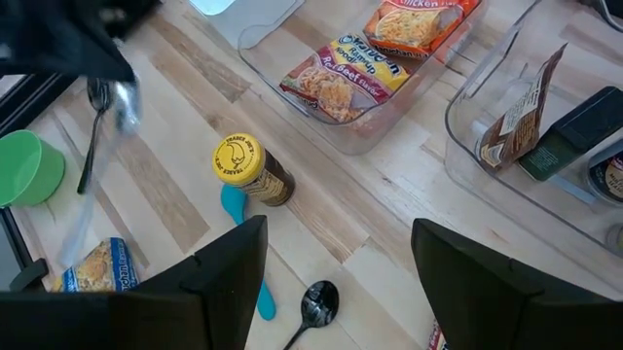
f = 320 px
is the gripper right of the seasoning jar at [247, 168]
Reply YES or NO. YES
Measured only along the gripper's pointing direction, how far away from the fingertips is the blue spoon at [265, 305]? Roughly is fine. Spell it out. Seven inches
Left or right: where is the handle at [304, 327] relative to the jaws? Left
